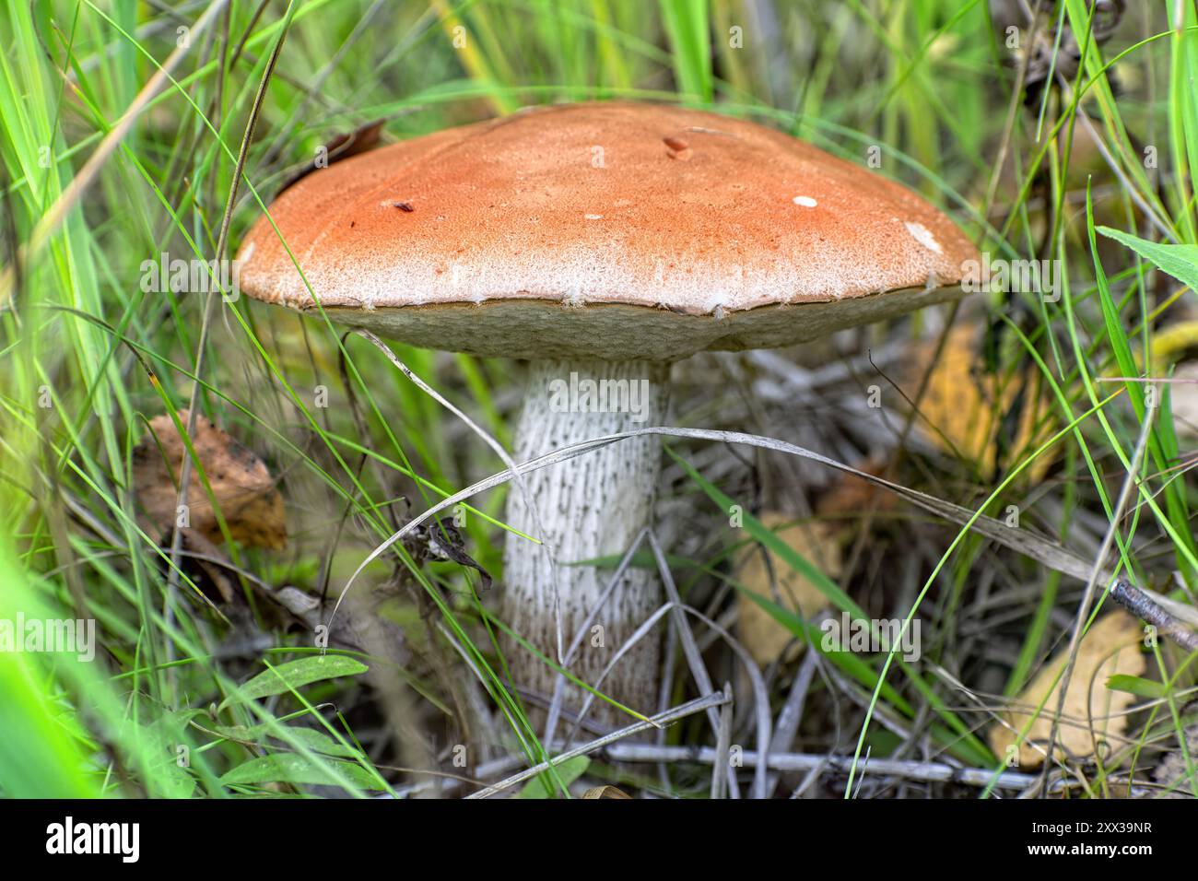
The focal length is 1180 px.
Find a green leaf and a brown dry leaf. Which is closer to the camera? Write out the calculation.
Green leaf: pixel (299, 772), depth ≈ 19.1 cm
Brown dry leaf: pixel (1079, 697), depth ≈ 24.2 cm
Comparison: 19.1 < 24.2
Closer: green leaf
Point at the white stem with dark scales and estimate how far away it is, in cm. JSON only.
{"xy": [586, 529], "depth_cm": 26.0}
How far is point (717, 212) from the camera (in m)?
0.201
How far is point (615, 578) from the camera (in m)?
0.260
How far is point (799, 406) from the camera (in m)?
0.349
